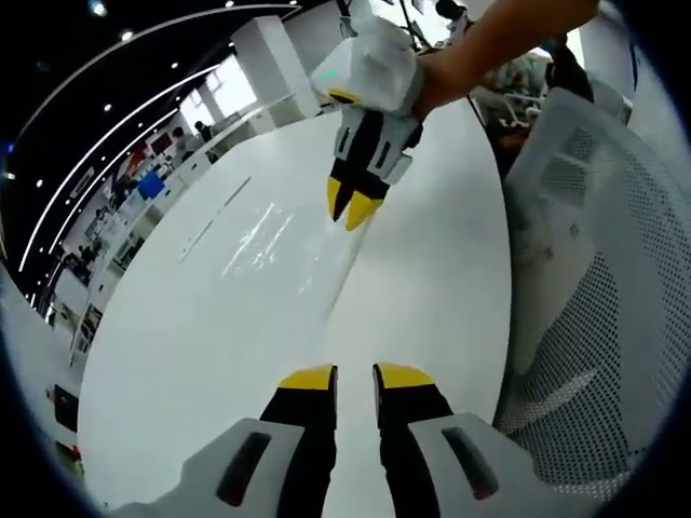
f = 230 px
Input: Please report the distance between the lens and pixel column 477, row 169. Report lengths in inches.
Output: 11.4 inches
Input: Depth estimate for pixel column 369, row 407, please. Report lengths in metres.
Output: 0.156 metres
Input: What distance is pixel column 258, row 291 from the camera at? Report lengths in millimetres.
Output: 276 millimetres
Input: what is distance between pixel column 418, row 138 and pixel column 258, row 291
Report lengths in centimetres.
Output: 25.4 centimetres
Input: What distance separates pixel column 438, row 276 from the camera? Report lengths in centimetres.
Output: 21.0 centimetres
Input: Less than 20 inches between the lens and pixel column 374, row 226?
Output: yes
